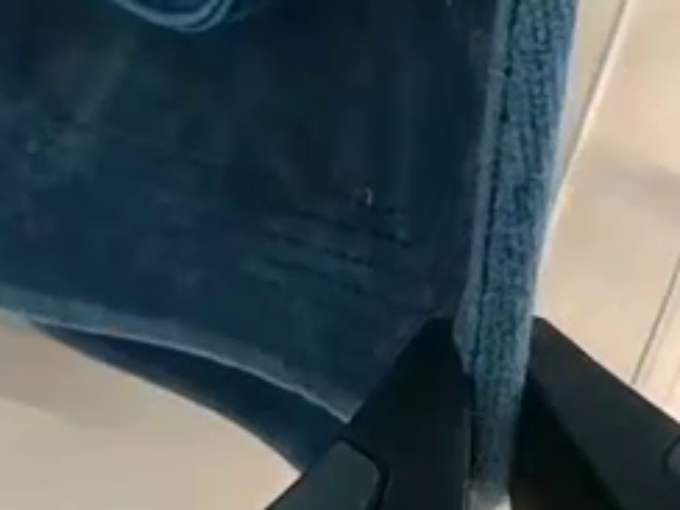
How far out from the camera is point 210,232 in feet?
0.52

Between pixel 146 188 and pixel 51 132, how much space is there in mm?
18

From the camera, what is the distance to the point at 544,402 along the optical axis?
0.08 meters

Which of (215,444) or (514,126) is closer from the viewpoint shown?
(514,126)

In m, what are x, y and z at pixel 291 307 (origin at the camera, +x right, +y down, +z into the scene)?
(-0.008, 0.009, 0.157)

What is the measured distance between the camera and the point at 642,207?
0.771ft

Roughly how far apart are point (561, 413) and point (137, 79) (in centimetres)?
10.3

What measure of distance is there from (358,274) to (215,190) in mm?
29

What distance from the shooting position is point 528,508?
0.295 ft

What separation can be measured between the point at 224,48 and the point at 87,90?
2.4 centimetres

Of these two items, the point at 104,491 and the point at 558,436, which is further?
the point at 104,491

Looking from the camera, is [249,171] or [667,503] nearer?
[667,503]

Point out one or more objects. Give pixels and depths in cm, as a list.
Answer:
- blue hat (500,313): 9.0 cm

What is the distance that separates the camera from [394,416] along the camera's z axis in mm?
80

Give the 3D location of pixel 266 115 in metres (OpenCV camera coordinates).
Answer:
(-0.012, -0.024, 0.154)

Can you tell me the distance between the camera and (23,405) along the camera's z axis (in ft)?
0.81

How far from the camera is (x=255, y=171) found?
15.6cm

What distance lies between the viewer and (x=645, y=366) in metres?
0.25
